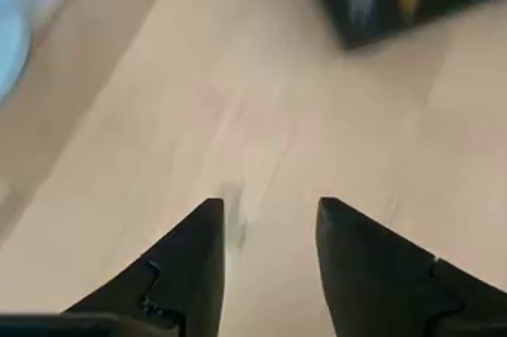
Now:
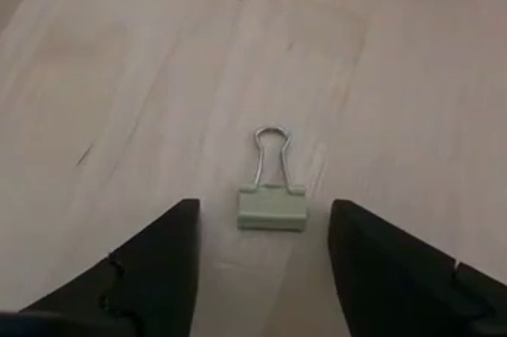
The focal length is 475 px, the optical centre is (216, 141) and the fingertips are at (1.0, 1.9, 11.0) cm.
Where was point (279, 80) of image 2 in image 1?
[238, 162]
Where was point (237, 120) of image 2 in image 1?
[211, 186]
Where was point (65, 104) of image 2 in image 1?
[115, 166]
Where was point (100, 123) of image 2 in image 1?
[133, 181]
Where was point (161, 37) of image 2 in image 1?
[173, 128]
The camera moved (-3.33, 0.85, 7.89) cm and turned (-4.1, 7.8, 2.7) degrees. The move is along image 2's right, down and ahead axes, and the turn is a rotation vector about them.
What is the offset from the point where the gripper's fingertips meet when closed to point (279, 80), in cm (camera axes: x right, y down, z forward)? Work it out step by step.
Same point in image 1: (238, 162)
Lens distortion: small
Corrected for the turn = (238, 162) rotated by (4.1, -7.8, -2.7) degrees = (173, 128)
Disparity in x = 173 − 279 = -106 px
Pixels from centre = 173 − 216 = -43 px
Depth = (focal length × move right − pixels from centre × move ahead) ÷ disparity = (475 × (-3.33) − (-43) × 7.89) ÷ (-106) = (-1581.75 − (-339.27)) ÷ (-106) = -1242.48 ÷ (-106) = 11.7 cm
Right of the camera = (x − centre x) × depth ÷ focal length = (279 − 216) × 11.7 ÷ 475 = 1.6 cm
Down from the camera = (y − centre y) × depth ÷ focal length = (80 − 141) × 11.7 ÷ 475 = -1.5 cm
Offset = (right, down, depth) − fingertips = (1.6, -1.5, 11.7) − (1.0, 1.9, 11.0) = (0.6, -3.4, 0.7) cm
Between the fingers? no
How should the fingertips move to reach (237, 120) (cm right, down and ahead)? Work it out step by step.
Same point in image 1: (211, 186)
Lens distortion: small
Corrected for the turn = (211, 186) rotated by (4.1, -7.8, -2.7) degrees = (147, 154)
Disparity in x = 147 − 237 = -90 px
Pixels from centre = 147 − 216 = -69 px
Depth = (focal length × move right − pixels from centre × move ahead) ÷ disparity = (475 × (-3.33) − (-69) × 7.89) ÷ (-90) = (-1581.75 − (-544.41)) ÷ (-90) = -1037.34 ÷ (-90) = 11.5 cm
Right of the camera = (x − centre x) × depth ÷ focal length = (237 − 216) × 11.5 ÷ 475 = 0.5 cm
Down from the camera = (y − centre y) × depth ÷ focal length = (120 − 141) × 11.5 ÷ 475 = -0.5 cm
Offset = (right, down, depth) − fingertips = (0.5, -0.5, 11.5) − (1.0, 1.9, 11.0) = (-0.5, -2.4, 0.5) cm
Between the fingers? no
